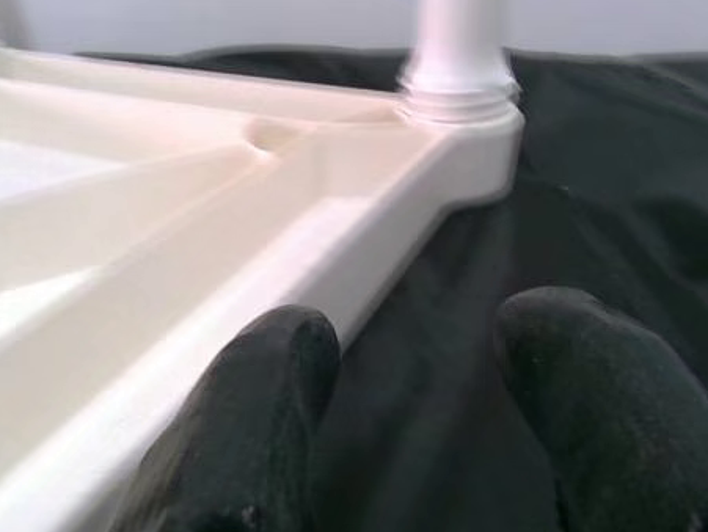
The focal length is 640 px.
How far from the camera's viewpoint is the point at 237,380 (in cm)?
7.2

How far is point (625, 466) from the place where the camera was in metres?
0.064

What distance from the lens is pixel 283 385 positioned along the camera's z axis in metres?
0.072

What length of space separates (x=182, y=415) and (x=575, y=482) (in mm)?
45

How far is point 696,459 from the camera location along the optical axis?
5.9cm

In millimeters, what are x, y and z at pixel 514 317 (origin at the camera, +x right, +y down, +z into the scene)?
(24, 8, 94)

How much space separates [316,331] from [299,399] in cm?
1.7

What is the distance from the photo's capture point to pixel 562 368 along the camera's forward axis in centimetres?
7.8

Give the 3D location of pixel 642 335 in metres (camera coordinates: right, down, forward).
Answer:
(0.035, 0.008, 0.077)

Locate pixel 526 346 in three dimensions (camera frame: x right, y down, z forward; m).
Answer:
(0.024, 0.011, 0.088)

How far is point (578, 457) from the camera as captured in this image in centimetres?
7.2

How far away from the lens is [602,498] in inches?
2.61

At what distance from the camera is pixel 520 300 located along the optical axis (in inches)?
3.77

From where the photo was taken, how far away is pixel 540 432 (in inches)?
3.28
